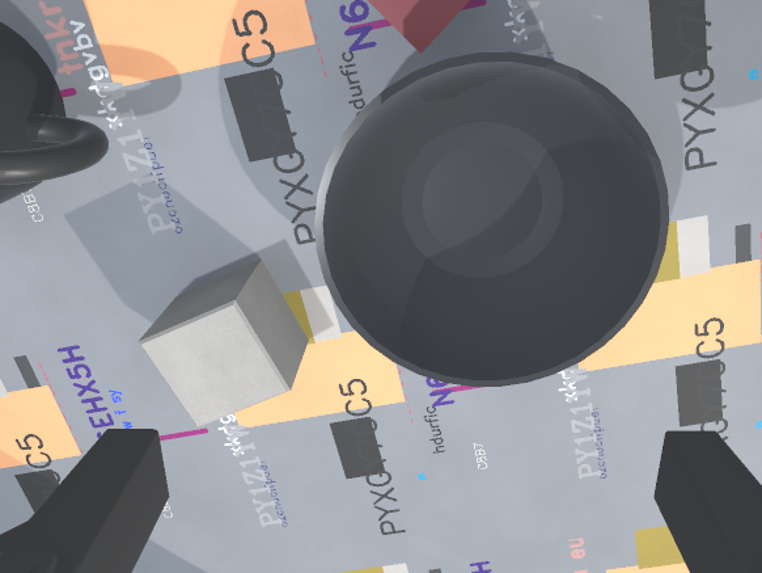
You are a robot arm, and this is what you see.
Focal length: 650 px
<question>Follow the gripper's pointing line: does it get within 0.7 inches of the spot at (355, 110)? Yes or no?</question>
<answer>No</answer>
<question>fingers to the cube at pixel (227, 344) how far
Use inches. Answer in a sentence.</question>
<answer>Distance from the claw tips to the cube at pixel (227, 344) is estimated at 6 inches.</answer>
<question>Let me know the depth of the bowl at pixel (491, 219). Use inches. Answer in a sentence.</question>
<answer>From where the picture was taken, the bowl at pixel (491, 219) is about 11 inches away.</answer>
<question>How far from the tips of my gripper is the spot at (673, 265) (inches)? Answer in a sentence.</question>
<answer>The distance from the fingertips to the spot at (673, 265) is 8 inches.</answer>
